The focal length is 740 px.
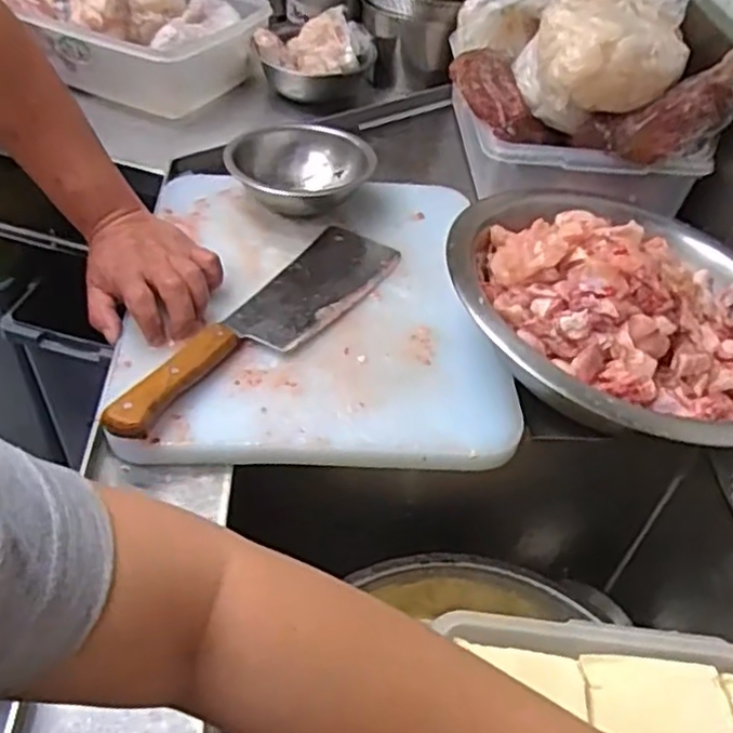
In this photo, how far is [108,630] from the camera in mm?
243

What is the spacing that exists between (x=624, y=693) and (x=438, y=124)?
82.9 cm

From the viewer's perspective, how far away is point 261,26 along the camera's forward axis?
106.7cm

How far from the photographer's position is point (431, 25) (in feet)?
3.483

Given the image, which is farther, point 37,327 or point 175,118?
point 37,327

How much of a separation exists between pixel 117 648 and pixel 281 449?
339 mm

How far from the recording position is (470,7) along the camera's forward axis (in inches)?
38.33

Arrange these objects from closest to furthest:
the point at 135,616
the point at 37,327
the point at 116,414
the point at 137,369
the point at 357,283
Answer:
the point at 135,616 < the point at 116,414 < the point at 137,369 < the point at 357,283 < the point at 37,327

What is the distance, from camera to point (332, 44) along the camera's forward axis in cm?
104.2

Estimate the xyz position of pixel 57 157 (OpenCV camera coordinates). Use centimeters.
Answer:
(-27.7, -18.8, 66.1)

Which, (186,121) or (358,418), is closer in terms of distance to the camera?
(358,418)

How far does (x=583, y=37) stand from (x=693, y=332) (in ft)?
1.061

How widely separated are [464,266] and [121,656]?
1.456ft

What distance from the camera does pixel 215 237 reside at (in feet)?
2.551

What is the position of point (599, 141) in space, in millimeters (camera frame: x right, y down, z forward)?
(252, -244, 798)

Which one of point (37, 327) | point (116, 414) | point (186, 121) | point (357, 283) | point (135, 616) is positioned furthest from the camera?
point (37, 327)

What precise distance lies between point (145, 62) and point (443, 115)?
0.414 metres

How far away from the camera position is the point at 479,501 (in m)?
0.701

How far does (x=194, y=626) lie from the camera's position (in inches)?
10.56

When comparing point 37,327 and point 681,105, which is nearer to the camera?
point 681,105

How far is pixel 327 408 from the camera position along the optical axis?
2.007 feet

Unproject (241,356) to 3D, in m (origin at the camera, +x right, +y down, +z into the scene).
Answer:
(-0.108, -0.009, 0.636)

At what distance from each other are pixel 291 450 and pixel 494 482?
20.2 cm
